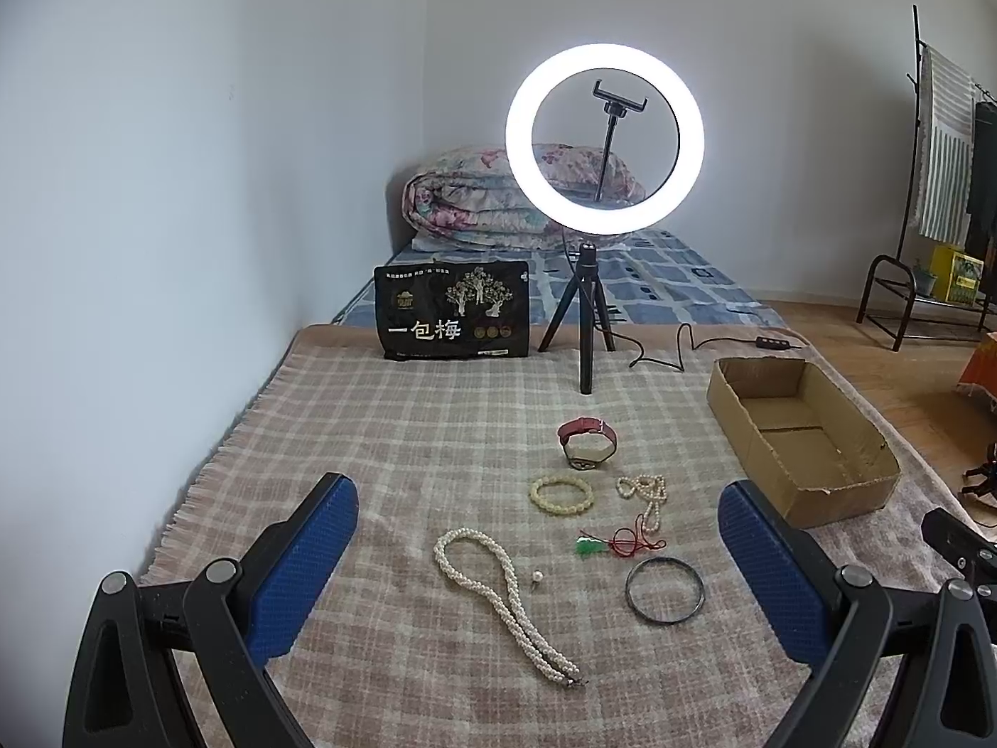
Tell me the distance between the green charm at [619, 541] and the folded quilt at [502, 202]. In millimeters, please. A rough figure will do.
1082mm
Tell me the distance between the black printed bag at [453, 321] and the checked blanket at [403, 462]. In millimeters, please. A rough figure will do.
253mm
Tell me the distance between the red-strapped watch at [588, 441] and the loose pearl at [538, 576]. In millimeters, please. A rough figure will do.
179mm
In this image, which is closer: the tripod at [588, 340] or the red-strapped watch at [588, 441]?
the red-strapped watch
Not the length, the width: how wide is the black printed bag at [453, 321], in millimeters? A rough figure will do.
141mm
